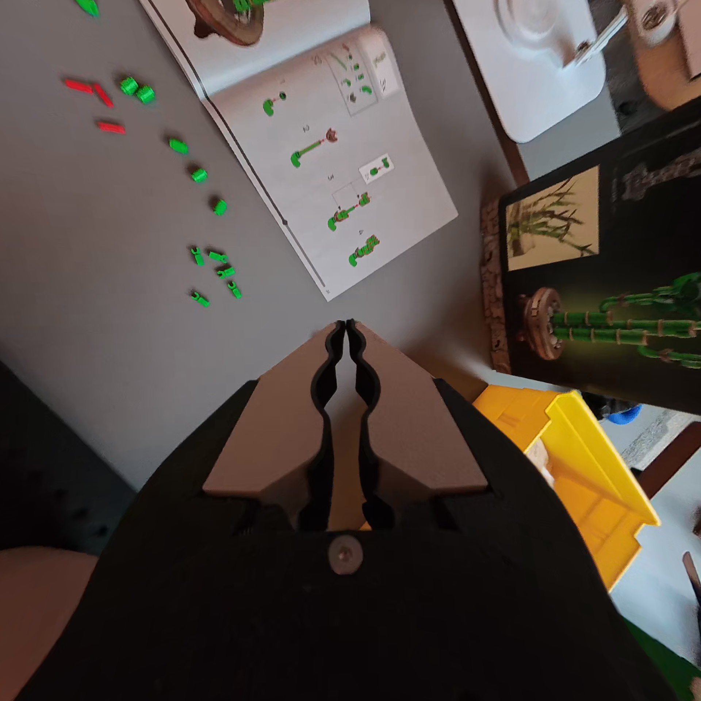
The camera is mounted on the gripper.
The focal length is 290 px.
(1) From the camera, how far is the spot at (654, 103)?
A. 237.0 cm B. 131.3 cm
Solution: B.
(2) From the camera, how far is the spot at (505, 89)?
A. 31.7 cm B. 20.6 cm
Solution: A.
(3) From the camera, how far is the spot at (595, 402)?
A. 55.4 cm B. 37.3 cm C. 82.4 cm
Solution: B.
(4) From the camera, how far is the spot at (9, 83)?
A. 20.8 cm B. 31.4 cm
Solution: A.
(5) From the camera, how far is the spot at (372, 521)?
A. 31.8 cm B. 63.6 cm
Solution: A.
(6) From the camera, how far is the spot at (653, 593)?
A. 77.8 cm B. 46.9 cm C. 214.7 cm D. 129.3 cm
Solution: B.
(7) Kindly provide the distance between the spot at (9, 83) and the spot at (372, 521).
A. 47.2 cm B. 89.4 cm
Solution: A.
